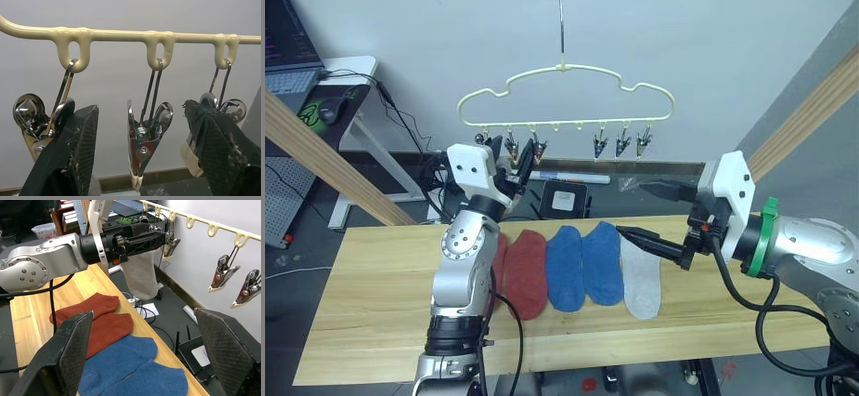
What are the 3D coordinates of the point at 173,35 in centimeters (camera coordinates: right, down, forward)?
(2.9, -4.2, 12.4)

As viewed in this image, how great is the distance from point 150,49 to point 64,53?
2.29 inches

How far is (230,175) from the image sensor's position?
0.213 feet

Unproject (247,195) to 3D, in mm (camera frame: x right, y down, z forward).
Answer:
(40, 33, 63)

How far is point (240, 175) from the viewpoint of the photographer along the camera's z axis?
0.061 metres

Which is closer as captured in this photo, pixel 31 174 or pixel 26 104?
pixel 31 174

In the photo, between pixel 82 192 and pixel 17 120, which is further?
pixel 17 120

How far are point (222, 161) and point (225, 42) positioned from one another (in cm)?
11.4

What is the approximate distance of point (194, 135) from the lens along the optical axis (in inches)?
3.68

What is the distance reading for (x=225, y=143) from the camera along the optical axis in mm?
68

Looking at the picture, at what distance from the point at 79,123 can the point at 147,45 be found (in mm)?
80

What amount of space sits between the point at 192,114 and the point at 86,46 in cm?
7.3

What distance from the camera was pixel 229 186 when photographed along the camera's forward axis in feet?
0.216

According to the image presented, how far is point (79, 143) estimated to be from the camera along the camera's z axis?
6.7 cm

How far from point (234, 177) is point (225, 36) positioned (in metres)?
0.120

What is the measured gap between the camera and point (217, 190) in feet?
0.241

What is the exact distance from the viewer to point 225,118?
79mm

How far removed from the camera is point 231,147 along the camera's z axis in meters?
0.065

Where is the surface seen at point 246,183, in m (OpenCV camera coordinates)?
(0.038, 0.028, 0.061)

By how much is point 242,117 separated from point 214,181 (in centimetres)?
10.8
